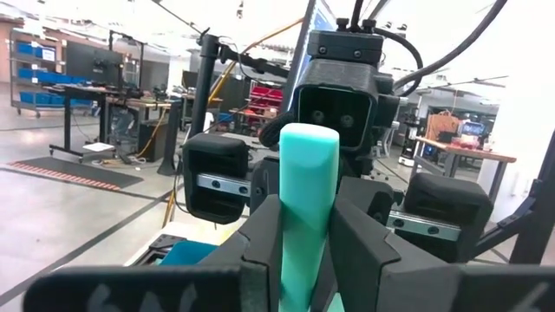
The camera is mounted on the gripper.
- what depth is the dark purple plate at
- not in the image
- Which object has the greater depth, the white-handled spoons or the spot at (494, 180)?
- no white-handled spoons in view
